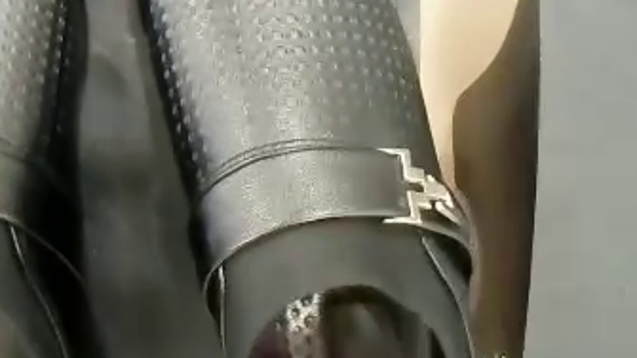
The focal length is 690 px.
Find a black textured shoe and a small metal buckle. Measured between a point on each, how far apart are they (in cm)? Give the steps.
Black textured shoe: pixel (333, 238), depth ≈ 17.1 cm
Small metal buckle: pixel (426, 191), depth ≈ 19.0 cm
Gap across the image ≈ 3.1 cm
Depth gap = 19.0 − 17.1 = 1.9 cm
Total distance = √(gap across the image² + depth gap²) = √(3.1² + 1.9²) = 3.6 cm
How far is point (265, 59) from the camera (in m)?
0.193
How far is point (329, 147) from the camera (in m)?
0.184
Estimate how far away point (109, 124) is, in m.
0.256
